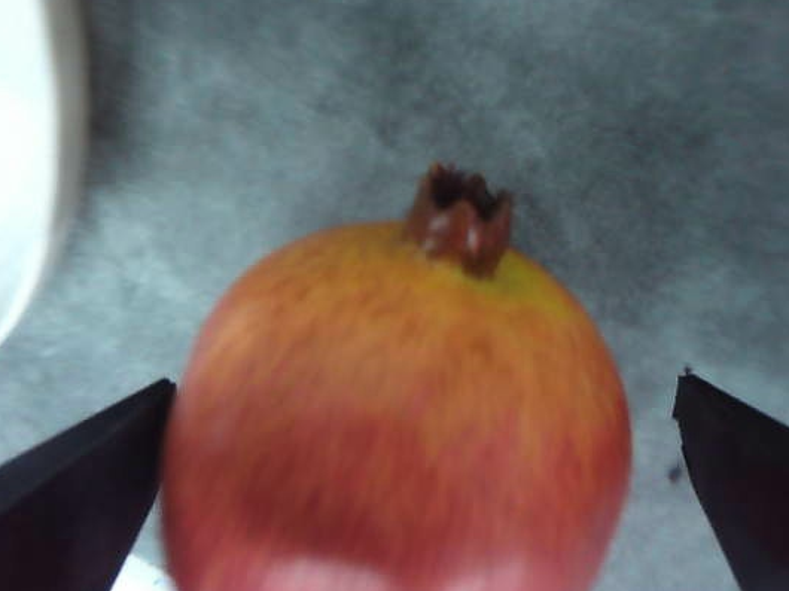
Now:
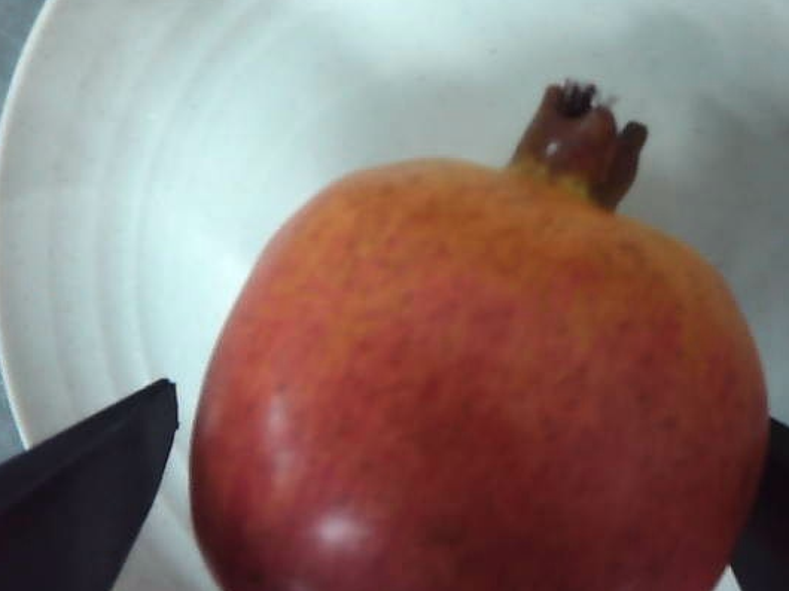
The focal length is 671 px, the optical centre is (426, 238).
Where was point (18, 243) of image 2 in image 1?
out of view
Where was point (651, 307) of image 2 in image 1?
moved
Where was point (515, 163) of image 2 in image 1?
moved
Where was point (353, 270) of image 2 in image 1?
moved
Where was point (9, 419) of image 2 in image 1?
out of view
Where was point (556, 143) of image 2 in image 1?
moved
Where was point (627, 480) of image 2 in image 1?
moved
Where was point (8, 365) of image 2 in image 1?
out of view
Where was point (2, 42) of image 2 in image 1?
out of view
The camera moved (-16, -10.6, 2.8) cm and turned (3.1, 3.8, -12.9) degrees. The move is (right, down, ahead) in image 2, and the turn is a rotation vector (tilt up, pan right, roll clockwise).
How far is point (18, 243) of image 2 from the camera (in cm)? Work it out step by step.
Match in image 1: out of view, so can't triangulate
Depth ≈ 14.4 cm
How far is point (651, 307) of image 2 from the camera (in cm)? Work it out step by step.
Match in image 1: it moved, so can't triangulate
Depth ≈ 7.4 cm
